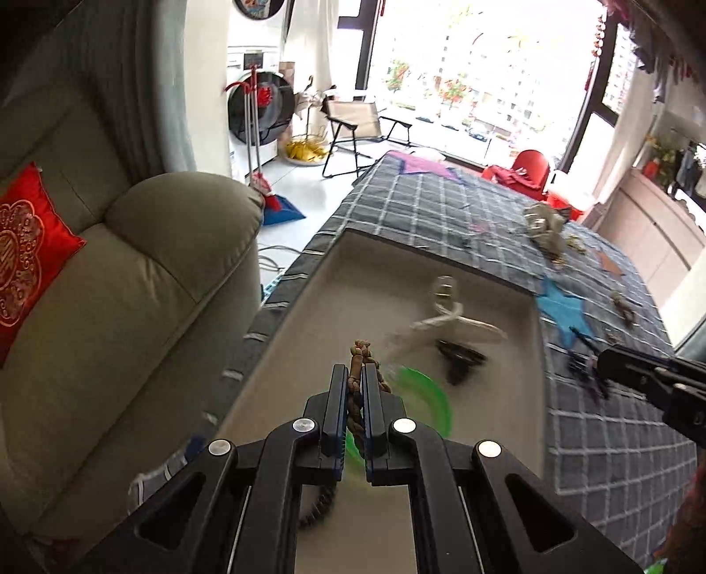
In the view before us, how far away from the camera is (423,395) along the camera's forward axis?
0.18 meters

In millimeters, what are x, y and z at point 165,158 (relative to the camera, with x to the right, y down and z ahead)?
(-558, -421, 569)

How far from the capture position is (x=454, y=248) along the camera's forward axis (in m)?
0.33

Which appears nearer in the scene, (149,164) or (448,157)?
(149,164)

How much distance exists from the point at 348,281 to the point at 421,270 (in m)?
0.07

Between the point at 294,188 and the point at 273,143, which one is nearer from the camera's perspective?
the point at 294,188

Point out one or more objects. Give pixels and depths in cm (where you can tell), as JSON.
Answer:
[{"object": "dark bead bracelet", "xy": [318, 508]}, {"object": "tray", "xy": [336, 283], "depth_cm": 25.1}, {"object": "green bangle", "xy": [426, 400]}]

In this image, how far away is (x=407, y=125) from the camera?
1.42 meters

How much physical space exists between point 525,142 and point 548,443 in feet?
7.66

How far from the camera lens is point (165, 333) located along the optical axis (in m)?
0.35

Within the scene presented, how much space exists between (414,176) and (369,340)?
386mm

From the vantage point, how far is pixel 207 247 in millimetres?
396

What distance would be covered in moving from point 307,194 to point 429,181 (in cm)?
116.0

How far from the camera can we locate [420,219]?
36.1cm

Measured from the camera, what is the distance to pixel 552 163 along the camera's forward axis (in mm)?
1599

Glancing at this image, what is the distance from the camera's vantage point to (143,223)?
1.322 feet

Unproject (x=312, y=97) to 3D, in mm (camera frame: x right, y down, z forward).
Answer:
(-285, -1343, 1402)

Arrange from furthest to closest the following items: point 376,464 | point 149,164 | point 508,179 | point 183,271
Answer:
1. point 508,179
2. point 149,164
3. point 183,271
4. point 376,464
